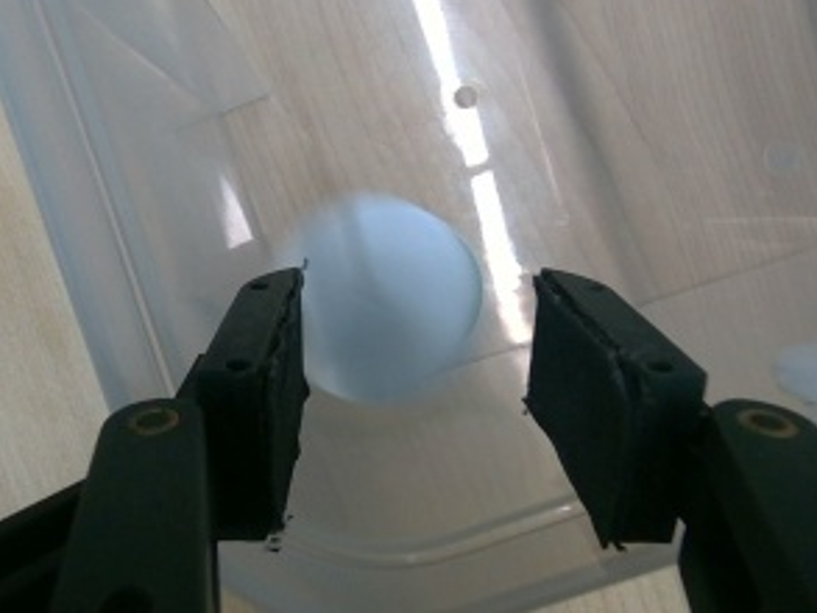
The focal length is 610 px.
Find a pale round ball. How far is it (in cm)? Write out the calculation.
Pixel: (377, 291)
Edges: (359, 193), (413, 395)
Apparent span = √((413 − 359)² + (395 − 193)²) = 209 px
True span ≈ 6.0 cm
Depth = focal length × true span ÷ apparent span = 610 × 6.0 ÷ 209 = 17.5 cm
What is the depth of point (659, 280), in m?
0.174
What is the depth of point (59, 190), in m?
0.175
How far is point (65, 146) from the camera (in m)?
0.174
